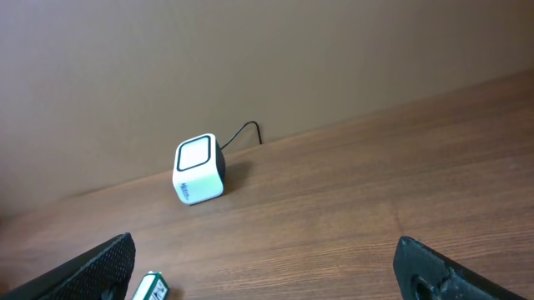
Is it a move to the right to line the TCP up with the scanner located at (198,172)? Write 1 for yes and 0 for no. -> 0
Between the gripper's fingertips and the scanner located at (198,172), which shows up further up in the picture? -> the scanner located at (198,172)
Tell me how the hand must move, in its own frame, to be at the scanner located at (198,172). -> left by 0.121 m, down by 0.170 m and forward by 0.357 m
